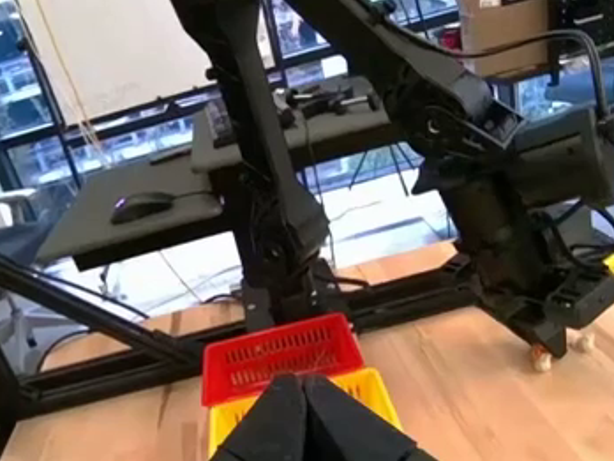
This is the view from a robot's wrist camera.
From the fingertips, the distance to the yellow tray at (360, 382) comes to 40.9 cm.
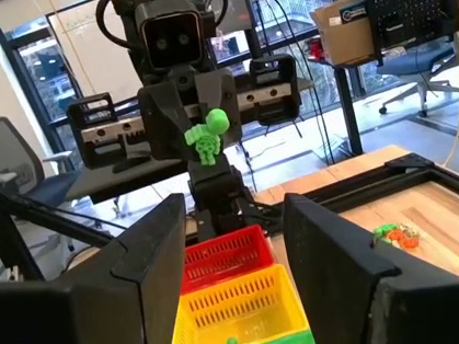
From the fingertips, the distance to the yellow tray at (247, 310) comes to 41.3 cm.
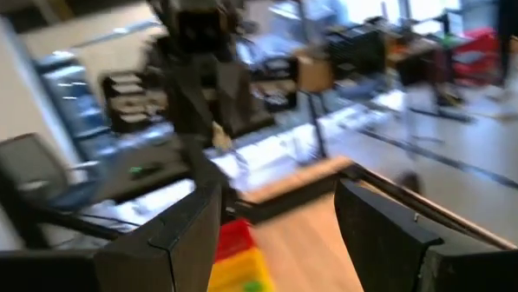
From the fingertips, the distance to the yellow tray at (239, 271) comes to 44.4 cm.
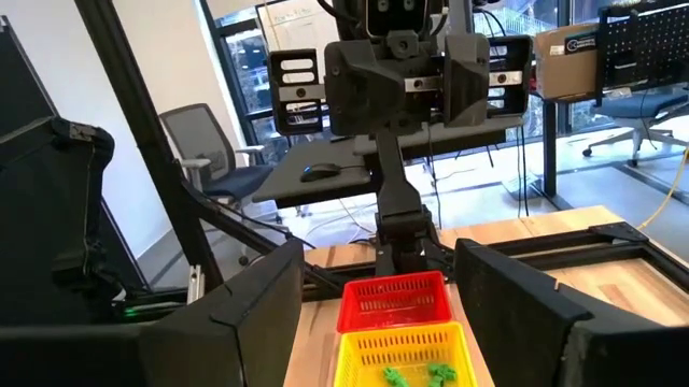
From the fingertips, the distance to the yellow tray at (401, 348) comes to 39.2 cm.
